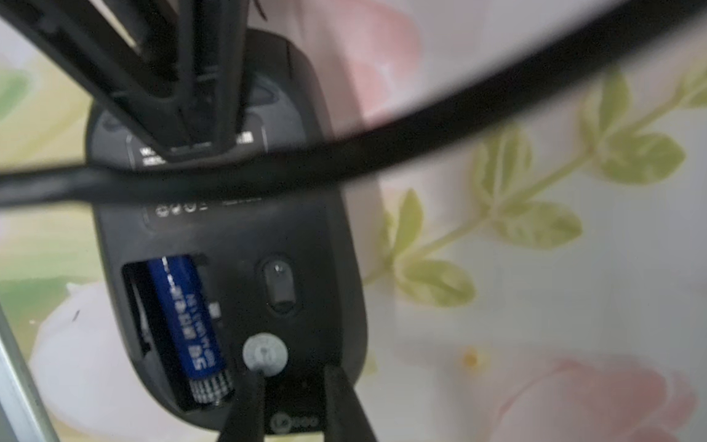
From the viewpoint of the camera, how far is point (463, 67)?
115 mm

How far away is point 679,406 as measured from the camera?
0.162 m

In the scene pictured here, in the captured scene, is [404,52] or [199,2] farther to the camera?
[404,52]

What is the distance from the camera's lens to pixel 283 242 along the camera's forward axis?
89 mm

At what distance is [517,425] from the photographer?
0.512 ft

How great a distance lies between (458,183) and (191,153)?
7.8 centimetres

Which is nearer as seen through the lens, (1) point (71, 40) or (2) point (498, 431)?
(1) point (71, 40)

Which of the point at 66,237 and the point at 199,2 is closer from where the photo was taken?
the point at 199,2

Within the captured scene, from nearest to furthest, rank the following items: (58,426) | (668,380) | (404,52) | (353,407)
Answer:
(353,407) < (404,52) < (58,426) < (668,380)

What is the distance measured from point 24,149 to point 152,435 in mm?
94

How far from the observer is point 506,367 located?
0.148m

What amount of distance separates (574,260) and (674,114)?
0.047 m

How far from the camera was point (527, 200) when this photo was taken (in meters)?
0.131

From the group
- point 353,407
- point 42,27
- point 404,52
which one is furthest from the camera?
point 404,52

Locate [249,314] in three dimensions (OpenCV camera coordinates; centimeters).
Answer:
(-2.4, 1.9, 9.5)

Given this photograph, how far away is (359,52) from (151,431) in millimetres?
130

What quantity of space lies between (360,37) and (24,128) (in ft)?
0.319

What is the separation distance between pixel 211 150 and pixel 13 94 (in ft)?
0.232

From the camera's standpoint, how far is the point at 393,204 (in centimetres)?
12.5

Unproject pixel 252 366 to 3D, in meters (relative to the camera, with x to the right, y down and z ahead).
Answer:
(-0.024, 0.031, 0.099)

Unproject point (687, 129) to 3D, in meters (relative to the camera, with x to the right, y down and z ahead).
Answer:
(0.093, -0.026, 0.131)

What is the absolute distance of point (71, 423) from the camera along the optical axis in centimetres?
13.3

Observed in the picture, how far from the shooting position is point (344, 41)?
0.354 ft
